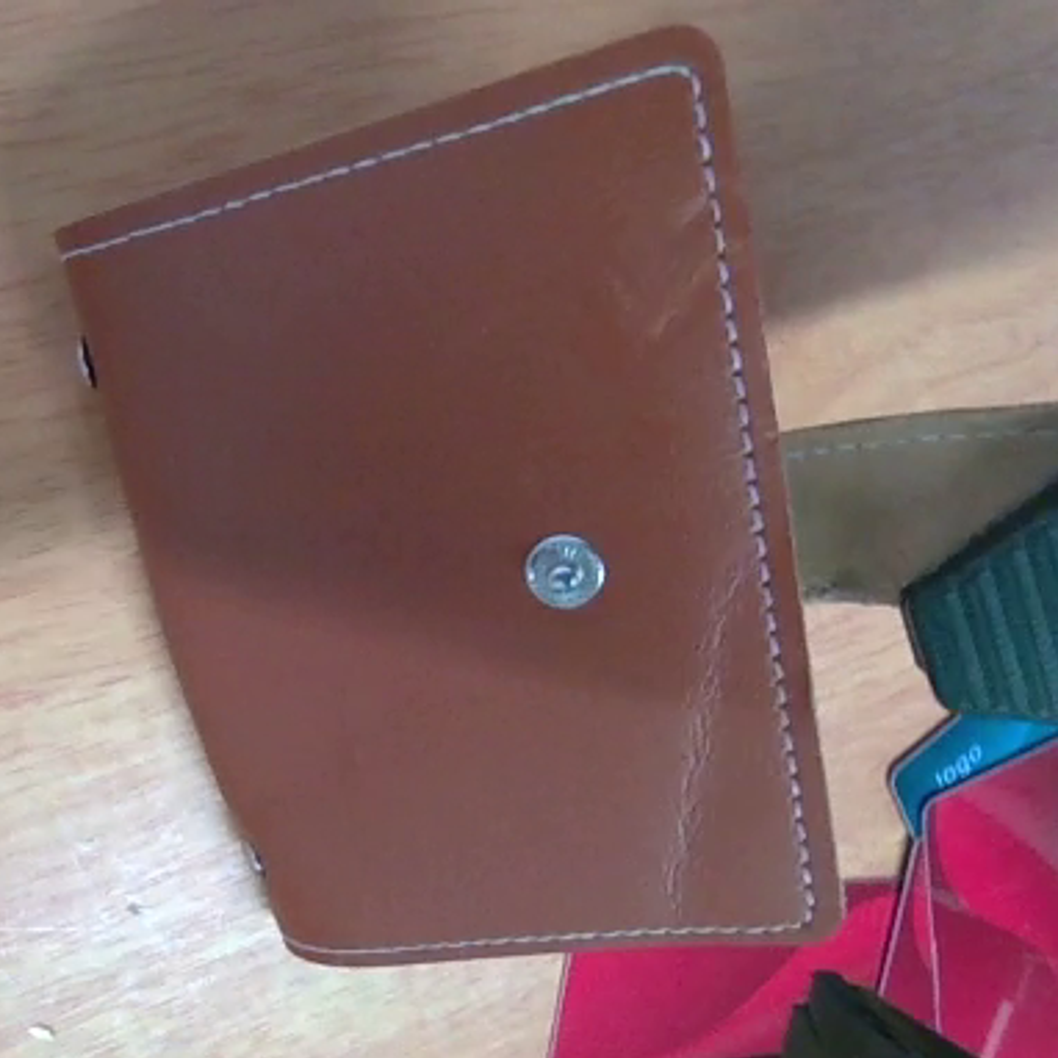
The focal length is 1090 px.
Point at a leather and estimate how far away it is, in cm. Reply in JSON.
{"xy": [411, 347], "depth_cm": 11.2}
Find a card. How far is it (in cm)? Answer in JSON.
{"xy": [668, 1031], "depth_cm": 20.4}
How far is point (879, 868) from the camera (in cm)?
21.3
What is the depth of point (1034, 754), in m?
0.216
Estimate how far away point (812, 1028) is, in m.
0.094
